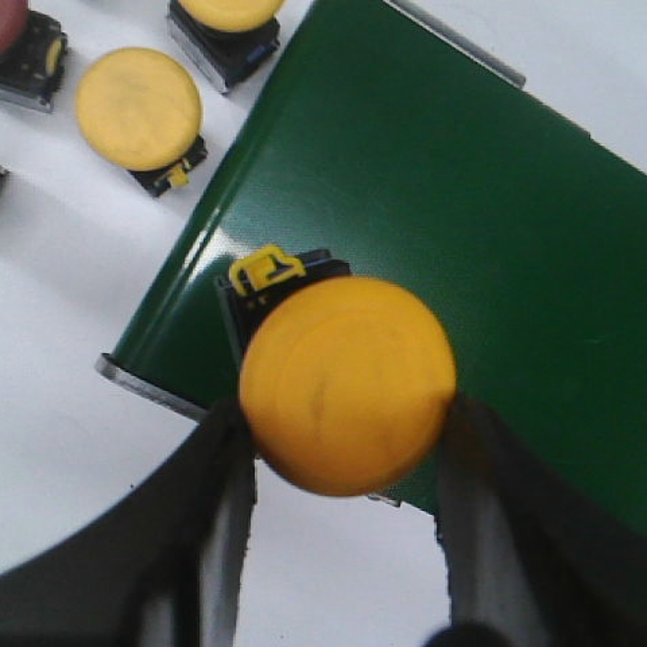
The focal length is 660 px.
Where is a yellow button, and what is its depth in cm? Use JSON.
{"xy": [348, 380], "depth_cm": 11.9}
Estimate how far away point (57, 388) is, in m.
0.274
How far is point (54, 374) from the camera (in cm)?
27.4
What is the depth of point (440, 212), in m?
0.234
